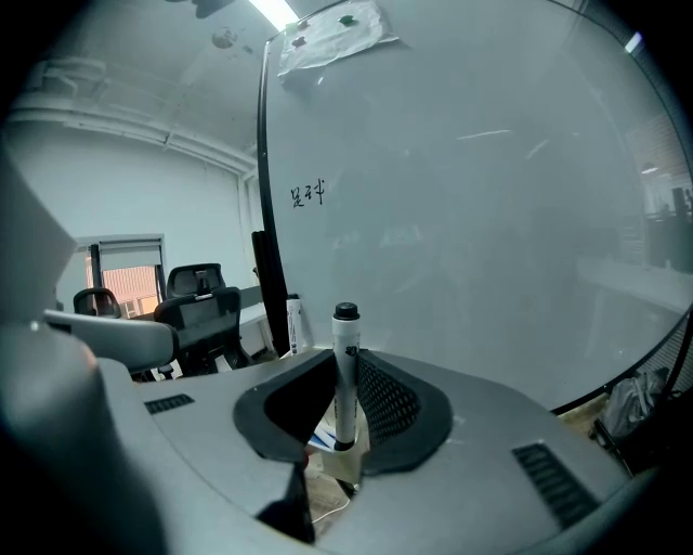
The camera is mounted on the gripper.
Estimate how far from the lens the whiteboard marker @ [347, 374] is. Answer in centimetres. 9.9 centimeters.
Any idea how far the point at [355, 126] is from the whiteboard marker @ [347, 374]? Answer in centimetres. 23.2 centimeters.
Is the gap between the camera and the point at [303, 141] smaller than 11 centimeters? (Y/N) N.
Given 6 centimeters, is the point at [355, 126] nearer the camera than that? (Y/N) N.
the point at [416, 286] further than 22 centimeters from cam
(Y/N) N.
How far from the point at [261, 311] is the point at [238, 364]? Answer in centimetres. 99.3 centimeters.
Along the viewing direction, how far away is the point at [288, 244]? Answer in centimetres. 19.7 centimeters.
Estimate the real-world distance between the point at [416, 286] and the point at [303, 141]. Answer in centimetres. 21.5 centimeters.
